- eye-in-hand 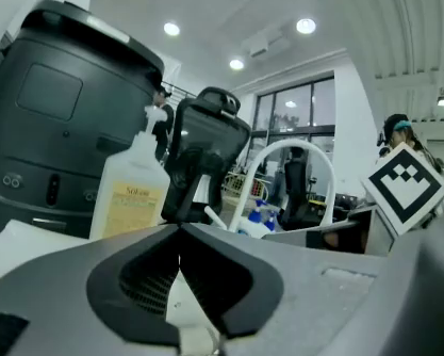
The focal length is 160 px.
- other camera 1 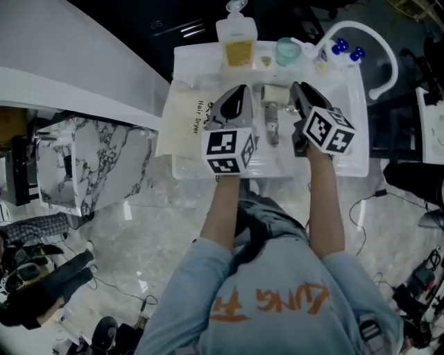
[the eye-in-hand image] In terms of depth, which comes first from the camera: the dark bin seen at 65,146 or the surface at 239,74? The dark bin seen at 65,146
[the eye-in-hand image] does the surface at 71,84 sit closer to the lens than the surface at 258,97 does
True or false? True
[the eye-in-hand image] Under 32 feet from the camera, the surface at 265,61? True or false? True
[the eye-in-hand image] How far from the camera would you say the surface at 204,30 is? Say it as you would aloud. Twelve feet
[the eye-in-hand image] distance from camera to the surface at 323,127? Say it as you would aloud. Fifteen feet
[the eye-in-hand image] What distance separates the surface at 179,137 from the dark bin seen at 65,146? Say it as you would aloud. Two feet
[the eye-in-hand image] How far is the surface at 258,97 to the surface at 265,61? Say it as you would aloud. Six feet
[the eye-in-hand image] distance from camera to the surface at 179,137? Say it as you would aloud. Three feet
